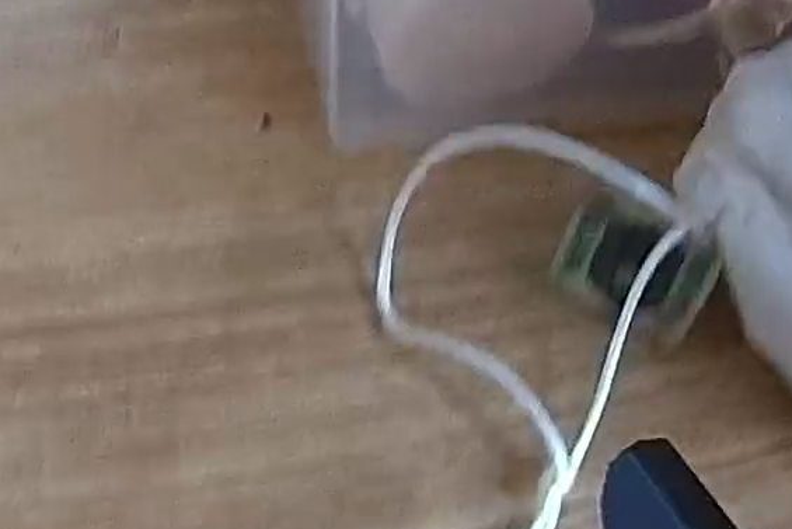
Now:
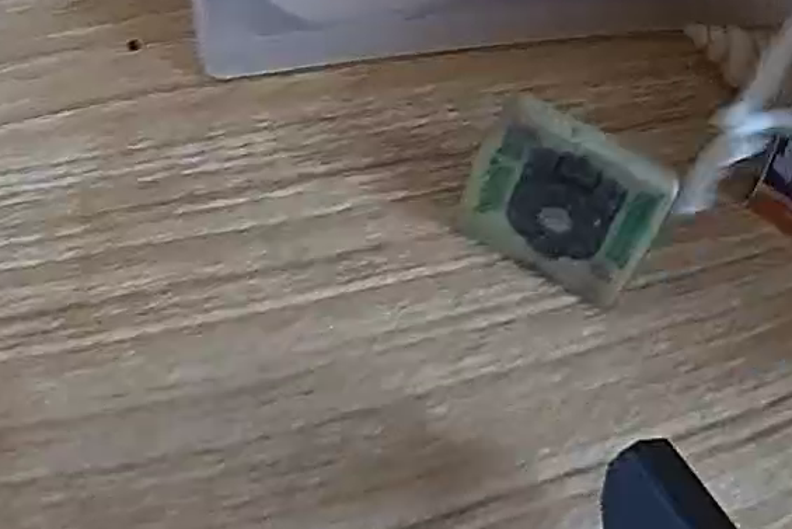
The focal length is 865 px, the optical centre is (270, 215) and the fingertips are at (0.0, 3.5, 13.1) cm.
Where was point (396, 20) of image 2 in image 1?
[493, 107]
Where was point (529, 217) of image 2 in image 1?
[607, 275]
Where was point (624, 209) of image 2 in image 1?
[684, 268]
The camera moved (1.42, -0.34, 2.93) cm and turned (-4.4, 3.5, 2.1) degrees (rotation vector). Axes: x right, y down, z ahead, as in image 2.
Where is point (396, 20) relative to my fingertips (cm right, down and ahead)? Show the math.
Same point in image 1: (493, 107)
Lens distortion: too large to triangulate
Depth ~ 17.3 cm
Right of the camera = (x - centre x) * depth / focal length = (396 - 270) * 17.3 / 865 = 2.5 cm
Down from the camera = (y - centre y) * depth / focal length = (20 - 215) * 17.3 / 865 = -3.9 cm
Offset = (right, down, depth) - fingertips = (2.5, -3.9, 17.3) - (0.0, 3.5, 13.1) = (2.5, -7.4, 4.2) cm
Would the fingertips close on that exact spot? no
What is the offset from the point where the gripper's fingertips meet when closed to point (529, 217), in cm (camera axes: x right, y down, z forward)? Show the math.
Same point in image 1: (607, 275)
Lens distortion: too large to triangulate
Depth ~ 14.7 cm
Right of the camera ~ 4.6 cm
Down from the camera ~ 0.0 cm
Offset = (right, down, depth) - fingertips = (4.6, 0.0, 14.7) - (0.0, 3.5, 13.1) = (4.6, -3.5, 1.6) cm
Would the fingertips close on that exact spot? no
